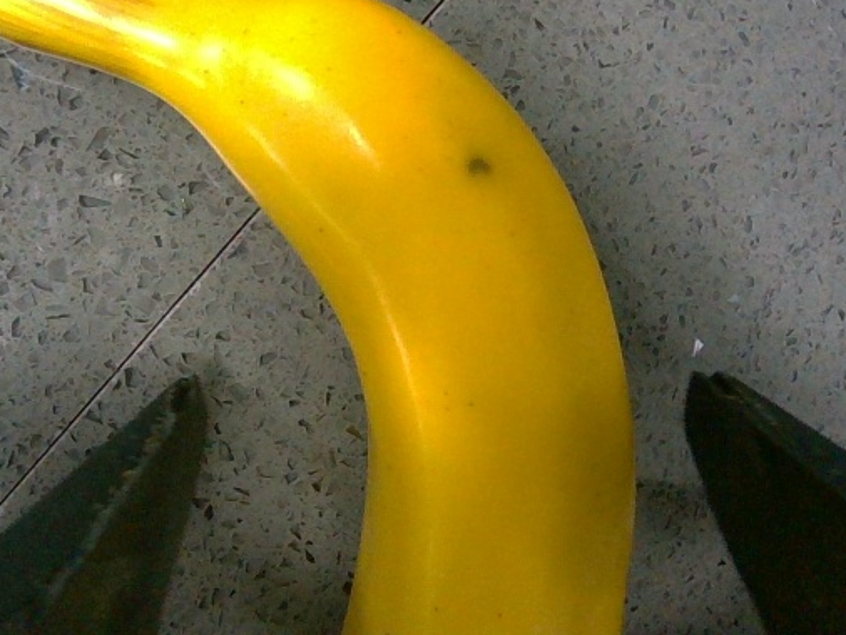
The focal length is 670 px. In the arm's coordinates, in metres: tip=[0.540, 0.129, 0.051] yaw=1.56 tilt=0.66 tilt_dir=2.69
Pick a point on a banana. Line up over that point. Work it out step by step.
Banana: at (427, 209)
Where the gripper would land: (422, 391)
Offset right in the image ~ -0.005 m
Offset up in the image ~ 0.026 m
Image right, in the arm's axes = (cos(yaw), sin(yaw)) = (cos(1.56), sin(1.56)) = (0.011, 1.000)
Image up, in the arm's axes = (-sin(yaw), cos(yaw)) = (-1.000, 0.011)
Move = offset right * image right + offset up * image up = -0.005 * (0.011, 1.000) + 0.026 * (-1.000, 0.011) = (-0.026, -0.005) m
Goal = tip + move = (0.540, 0.129) + (-0.026, -0.005) = (0.514, 0.124) m
Length of the move = sqrt((-0.026)**2 + (-0.005)**2) = 0.026 m
Lined up before moving (within 0.02 m)? 0.026 >= 0.02, so no
